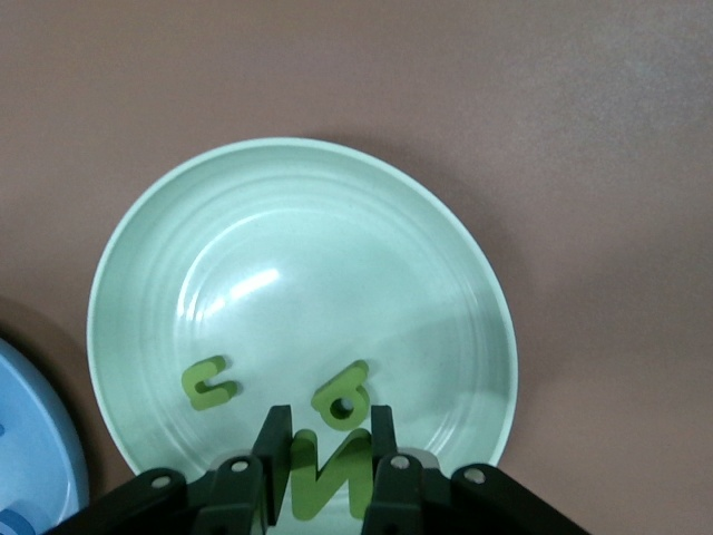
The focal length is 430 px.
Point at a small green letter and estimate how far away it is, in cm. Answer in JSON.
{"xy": [204, 396], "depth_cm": 21.6}
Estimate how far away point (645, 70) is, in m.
0.17
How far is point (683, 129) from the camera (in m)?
0.17
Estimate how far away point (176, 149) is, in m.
0.21
